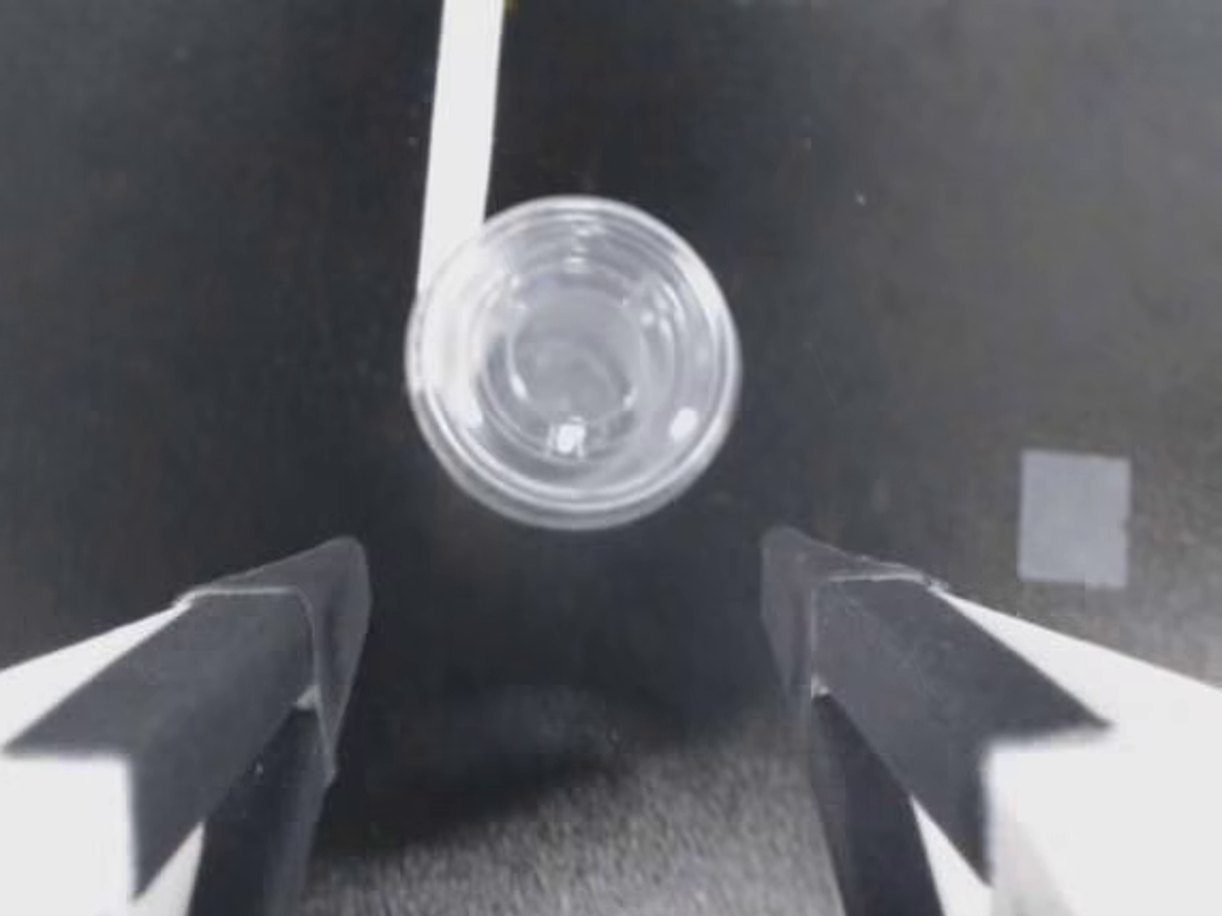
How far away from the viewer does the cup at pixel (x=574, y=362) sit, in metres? 0.213
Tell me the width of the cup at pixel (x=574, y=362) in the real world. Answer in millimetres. 53
